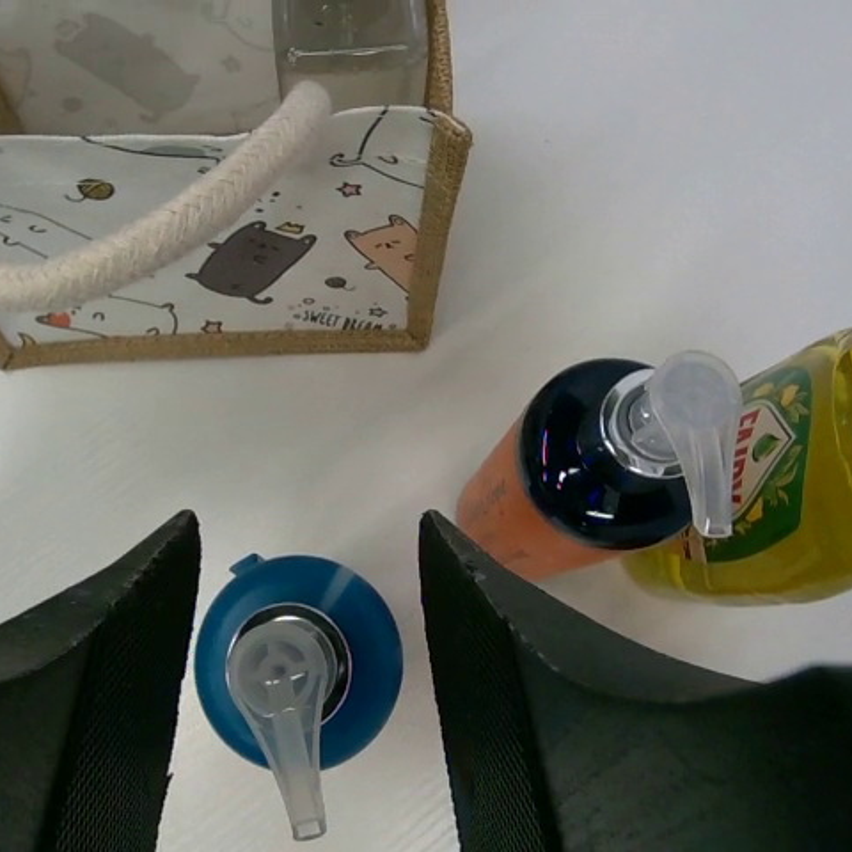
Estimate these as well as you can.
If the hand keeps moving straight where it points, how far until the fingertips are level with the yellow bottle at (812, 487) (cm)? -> 3.1 cm.
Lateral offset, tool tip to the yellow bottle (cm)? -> 14.0 cm right.
